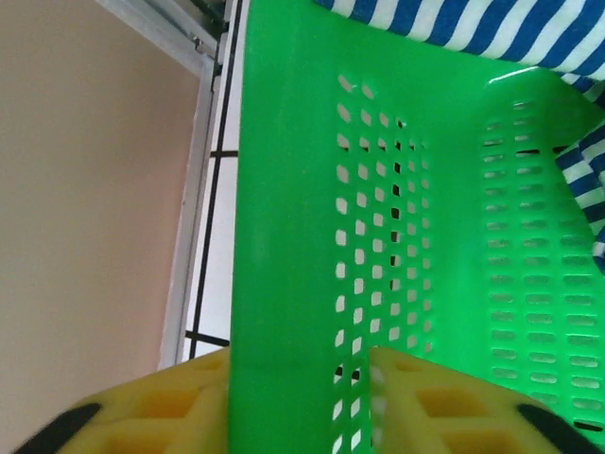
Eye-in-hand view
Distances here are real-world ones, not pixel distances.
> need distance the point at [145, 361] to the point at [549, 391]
~20.6 cm
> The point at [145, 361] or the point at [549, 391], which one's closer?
The point at [549, 391]
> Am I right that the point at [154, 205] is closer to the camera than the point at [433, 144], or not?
No
